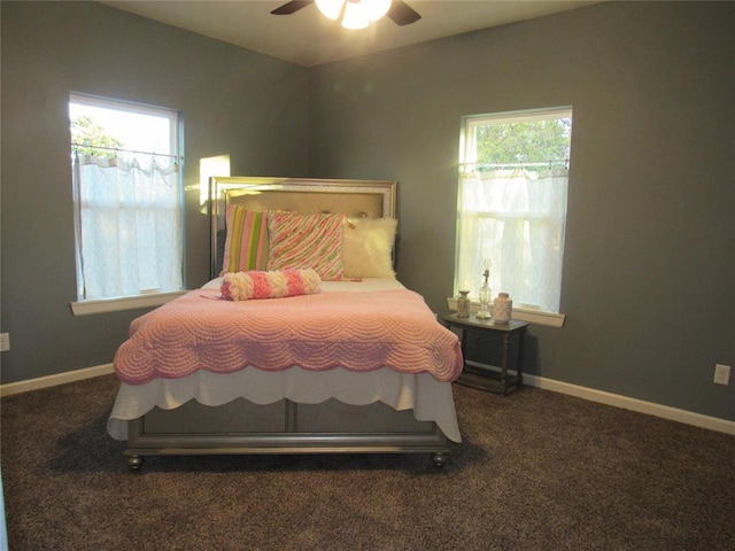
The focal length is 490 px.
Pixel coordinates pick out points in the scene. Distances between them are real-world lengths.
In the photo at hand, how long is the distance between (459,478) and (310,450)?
0.70 meters

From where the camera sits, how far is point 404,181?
13.6 ft

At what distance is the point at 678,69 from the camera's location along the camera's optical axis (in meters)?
2.86

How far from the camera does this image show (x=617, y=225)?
3141 mm

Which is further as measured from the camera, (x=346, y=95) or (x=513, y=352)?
(x=346, y=95)

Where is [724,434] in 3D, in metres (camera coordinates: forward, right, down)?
(2.80, 2.03, 0.91)

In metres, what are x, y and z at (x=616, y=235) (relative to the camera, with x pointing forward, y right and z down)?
(3.15, 1.60, -0.25)

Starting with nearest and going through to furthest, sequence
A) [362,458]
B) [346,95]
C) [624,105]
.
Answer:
[362,458], [624,105], [346,95]

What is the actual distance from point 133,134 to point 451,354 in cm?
292

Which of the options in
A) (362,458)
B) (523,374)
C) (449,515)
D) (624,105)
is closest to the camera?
(449,515)

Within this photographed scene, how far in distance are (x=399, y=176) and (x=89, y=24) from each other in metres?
2.46

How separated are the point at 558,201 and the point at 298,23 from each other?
7.61 feet

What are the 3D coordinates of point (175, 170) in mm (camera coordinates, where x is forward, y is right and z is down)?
(3852, -1511, -825)

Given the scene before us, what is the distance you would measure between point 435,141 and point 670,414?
2507mm

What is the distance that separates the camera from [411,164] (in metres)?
4.09

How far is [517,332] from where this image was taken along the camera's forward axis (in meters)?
3.37

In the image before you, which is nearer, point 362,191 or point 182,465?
point 182,465

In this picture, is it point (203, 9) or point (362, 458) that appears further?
point (203, 9)

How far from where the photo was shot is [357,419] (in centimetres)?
229

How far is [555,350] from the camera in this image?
346 cm

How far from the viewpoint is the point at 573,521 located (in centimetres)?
196

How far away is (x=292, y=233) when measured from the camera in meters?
3.50

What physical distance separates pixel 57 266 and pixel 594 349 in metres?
3.64
